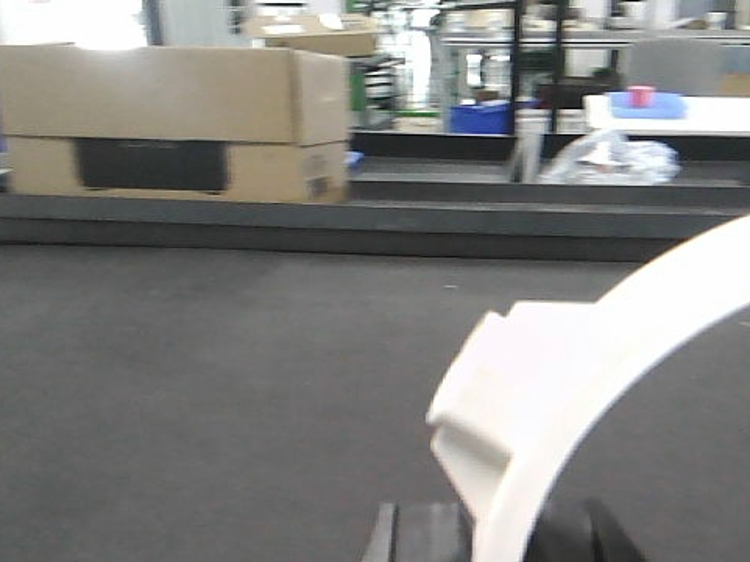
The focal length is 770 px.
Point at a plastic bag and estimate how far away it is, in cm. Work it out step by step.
Position in the image: (602, 156)
Edges: (556, 156), (676, 158)
Size in pixels = sqrt((676 - 556)^2 + (158 - 156)^2) = 120 px
Physical size ≈ 26.8 cm
Depth = focal length * physical size / size in pixels = 770 * 26.8 / 120 = 172.0 cm
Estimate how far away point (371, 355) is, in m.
0.883
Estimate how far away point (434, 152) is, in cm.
194.0
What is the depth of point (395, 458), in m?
0.706
